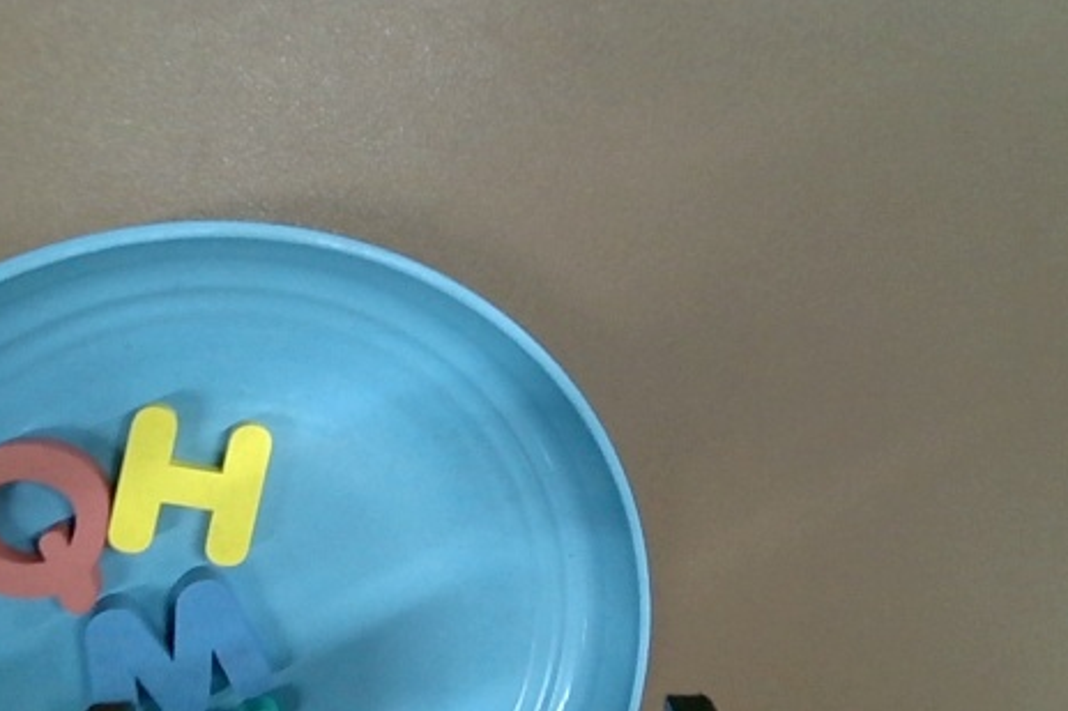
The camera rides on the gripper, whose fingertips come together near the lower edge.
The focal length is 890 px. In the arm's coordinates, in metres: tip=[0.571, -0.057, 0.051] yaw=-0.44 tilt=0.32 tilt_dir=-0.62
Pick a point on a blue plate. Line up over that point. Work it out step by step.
Blue plate: pixel (440, 583)
Where the gripper would land: (348, 602)
Gap right in the image ≈ 0.022 m
Gap up in the image ≈ 0.002 m
Image right, in the arm's axes = (cos(yaw), sin(yaw)) = (cos(-0.44), sin(-0.44)) = (0.905, -0.426)
Image up, in the arm's axes = (-sin(yaw), cos(yaw)) = (0.426, 0.905)
Move = gap right × image right + gap up × image up = 0.022 × (0.905, -0.426) + 0.002 × (0.426, 0.905) = (0.021, -0.008) m
Target = tip + move = (0.571, -0.057) + (0.021, -0.008) = (0.592, -0.065) m
Length of the move = √(0.021² + (-0.008)²) = 0.022 m
Lined up before the move (within 0.02 m)? 0.022 ≥ 0.02, so no
